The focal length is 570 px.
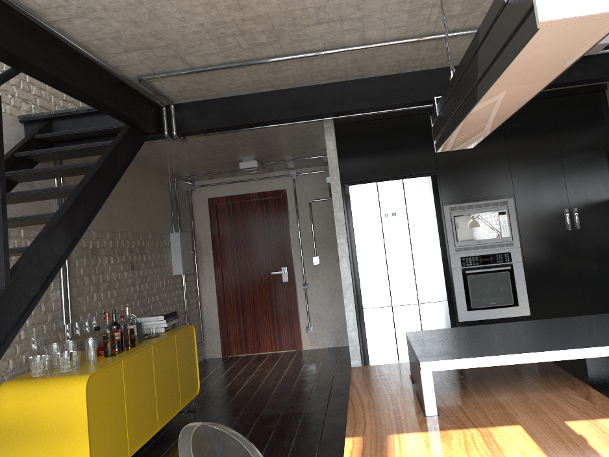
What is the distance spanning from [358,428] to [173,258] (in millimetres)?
5357

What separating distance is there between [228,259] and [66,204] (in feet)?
17.6

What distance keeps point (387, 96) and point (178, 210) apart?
13.9ft

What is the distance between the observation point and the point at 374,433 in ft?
6.51

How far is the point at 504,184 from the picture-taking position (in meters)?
4.89

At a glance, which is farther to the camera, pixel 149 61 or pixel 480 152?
pixel 480 152

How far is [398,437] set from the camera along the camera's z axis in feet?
6.31

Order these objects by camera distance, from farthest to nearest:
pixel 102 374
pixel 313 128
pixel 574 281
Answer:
pixel 313 128 > pixel 574 281 > pixel 102 374

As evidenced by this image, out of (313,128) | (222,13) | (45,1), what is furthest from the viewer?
(313,128)

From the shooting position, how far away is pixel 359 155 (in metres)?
5.01

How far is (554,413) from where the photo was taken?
199 centimetres

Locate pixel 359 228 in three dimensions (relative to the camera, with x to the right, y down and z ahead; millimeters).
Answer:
(475, 0, 4998)

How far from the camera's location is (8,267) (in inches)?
90.0

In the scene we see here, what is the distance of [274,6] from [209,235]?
584 cm

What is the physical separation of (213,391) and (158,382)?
165cm

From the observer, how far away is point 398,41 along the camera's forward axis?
3.14 metres

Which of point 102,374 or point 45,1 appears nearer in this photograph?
point 45,1

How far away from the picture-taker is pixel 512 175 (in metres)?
4.88

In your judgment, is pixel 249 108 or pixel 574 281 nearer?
pixel 249 108

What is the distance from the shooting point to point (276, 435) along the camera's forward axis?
176 inches

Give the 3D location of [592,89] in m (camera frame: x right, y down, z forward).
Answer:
(2.43, -1.18, 4.81)

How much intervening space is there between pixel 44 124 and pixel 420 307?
327 cm

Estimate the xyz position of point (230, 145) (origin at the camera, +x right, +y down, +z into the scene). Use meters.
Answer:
(-0.75, -0.84, 5.78)
